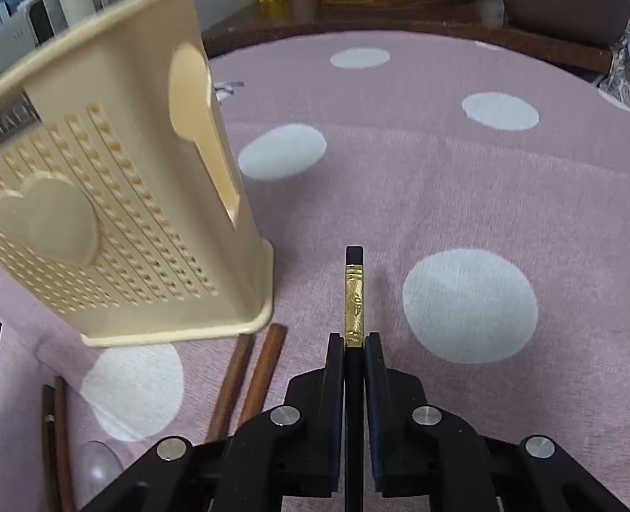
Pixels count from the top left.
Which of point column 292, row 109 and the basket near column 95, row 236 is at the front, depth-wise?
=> The basket near column 95, row 236
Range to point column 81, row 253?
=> 130mm
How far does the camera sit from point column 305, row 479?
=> 62mm
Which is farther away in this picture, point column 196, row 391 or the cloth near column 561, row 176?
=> The cloth near column 561, row 176
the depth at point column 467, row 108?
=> 278mm
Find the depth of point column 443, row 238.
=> 197mm
